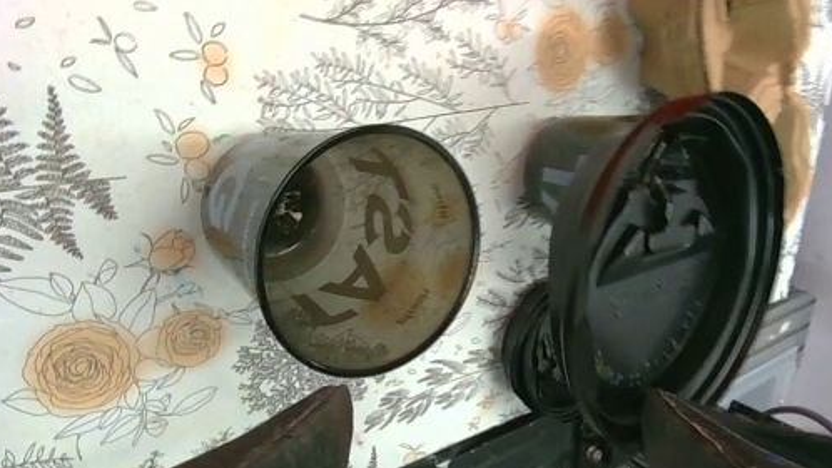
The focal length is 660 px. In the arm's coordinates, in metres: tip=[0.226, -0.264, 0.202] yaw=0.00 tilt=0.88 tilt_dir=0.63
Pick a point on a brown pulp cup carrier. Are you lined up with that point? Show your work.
Brown pulp cup carrier: at (737, 39)
Going straight down, the gripper lands at: (209, 251)
Gap right in the picture ≈ 0.341 m
Gap up in the picture ≈ 0.080 m
Picture right, in the arm's axes = (cos(yaw), sin(yaw)) = (cos(0.00), sin(0.00)) = (1.000, 0.000)
Picture up, in the arm's axes = (-sin(yaw), cos(yaw)) = (0.000, 1.000)
Move = gap right · picture right + gap up · picture up = 0.341 · (1.000, 0.000) + 0.080 · (0.000, 1.000) = (0.341, 0.080) m
Target = tip + move = (0.226, -0.264) + (0.341, 0.080) = (0.567, -0.184) m
Distance to move = √(0.341² + 0.080²) = 0.350 m
Lined up (within 0.02 m)? 0.350 ≥ 0.02, so no
